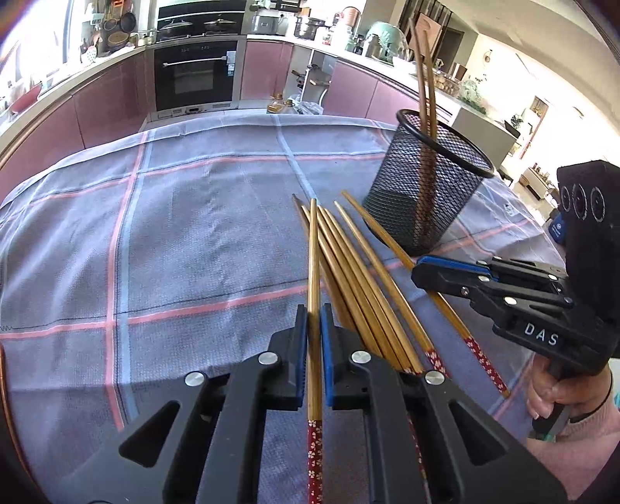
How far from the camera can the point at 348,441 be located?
0.312ft

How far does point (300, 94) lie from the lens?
155.0 centimetres

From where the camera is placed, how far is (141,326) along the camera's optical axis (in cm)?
10.6

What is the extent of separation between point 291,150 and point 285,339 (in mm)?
213

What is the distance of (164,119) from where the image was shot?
5.329ft

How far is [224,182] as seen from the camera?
0.19 meters

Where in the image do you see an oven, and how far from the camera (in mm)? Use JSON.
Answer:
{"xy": [194, 74], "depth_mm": 1439}

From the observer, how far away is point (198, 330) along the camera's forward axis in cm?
11.7

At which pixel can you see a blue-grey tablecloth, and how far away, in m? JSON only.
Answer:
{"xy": [174, 233], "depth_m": 0.149}

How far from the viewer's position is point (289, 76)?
1591 millimetres

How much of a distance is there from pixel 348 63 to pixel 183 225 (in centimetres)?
121.9

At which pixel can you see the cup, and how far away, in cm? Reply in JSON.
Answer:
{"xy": [411, 209], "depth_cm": 16.4}

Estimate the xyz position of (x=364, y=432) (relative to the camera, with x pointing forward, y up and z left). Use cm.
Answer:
(9.9, -9.8, -2.8)

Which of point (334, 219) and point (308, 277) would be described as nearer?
point (308, 277)

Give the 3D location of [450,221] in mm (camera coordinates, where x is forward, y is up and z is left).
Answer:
(168, 24, -111)

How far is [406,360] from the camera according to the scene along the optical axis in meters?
0.12

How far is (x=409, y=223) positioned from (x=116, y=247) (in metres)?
0.22

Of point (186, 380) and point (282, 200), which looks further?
point (282, 200)

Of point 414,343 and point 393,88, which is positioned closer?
point 414,343

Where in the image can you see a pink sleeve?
(590,432)

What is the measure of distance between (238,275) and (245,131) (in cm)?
18.5
